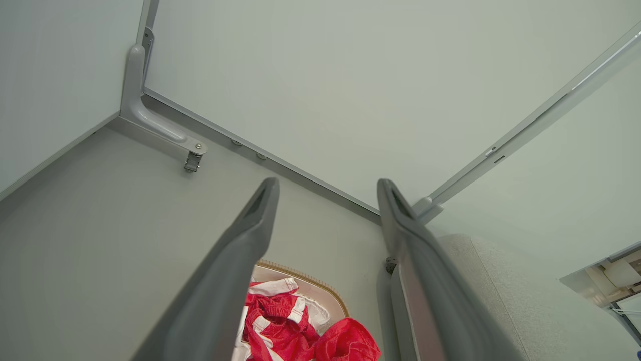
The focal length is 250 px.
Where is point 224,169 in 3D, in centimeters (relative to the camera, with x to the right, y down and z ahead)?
(-29.4, -0.9, 73.6)

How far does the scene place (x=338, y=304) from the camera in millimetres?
482

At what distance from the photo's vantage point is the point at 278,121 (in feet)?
2.324

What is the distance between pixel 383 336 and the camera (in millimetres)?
665

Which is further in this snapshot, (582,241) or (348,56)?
(582,241)

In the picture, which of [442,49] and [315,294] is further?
[442,49]

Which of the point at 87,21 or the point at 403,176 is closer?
the point at 87,21

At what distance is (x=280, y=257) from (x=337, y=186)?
1.059 feet

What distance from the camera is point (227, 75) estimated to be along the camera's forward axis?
632 millimetres

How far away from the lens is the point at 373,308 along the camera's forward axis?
2.322 ft

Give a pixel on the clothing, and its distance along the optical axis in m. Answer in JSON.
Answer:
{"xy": [295, 331], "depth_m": 0.439}

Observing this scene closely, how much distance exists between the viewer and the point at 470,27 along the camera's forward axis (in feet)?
1.803

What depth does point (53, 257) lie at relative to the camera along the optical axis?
1.279 ft

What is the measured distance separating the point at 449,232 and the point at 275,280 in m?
0.827

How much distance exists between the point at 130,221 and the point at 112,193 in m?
0.080

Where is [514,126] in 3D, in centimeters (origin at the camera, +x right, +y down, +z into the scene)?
(57.1, -13.5, 71.2)

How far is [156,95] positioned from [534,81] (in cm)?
102.4

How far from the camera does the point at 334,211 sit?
89.5 centimetres
